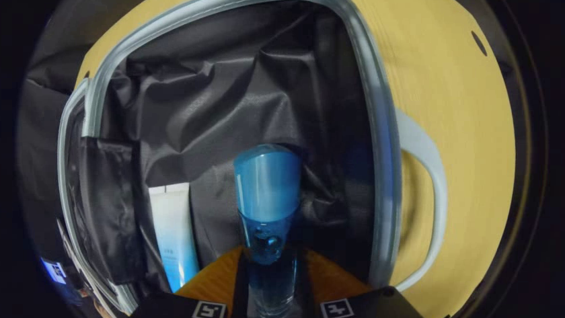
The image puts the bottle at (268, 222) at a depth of 13 cm.
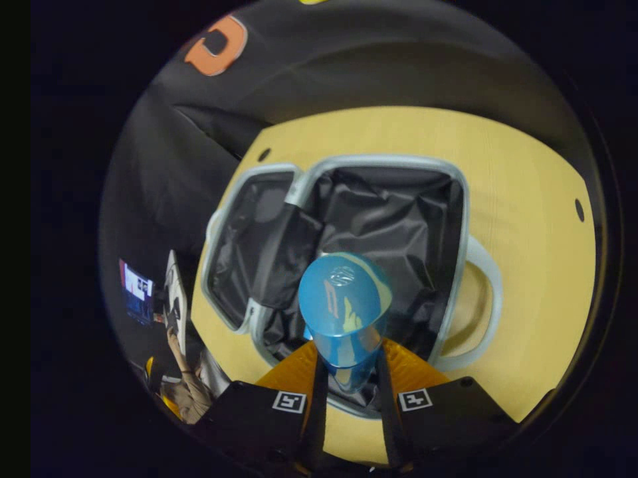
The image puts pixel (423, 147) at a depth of 28 cm.
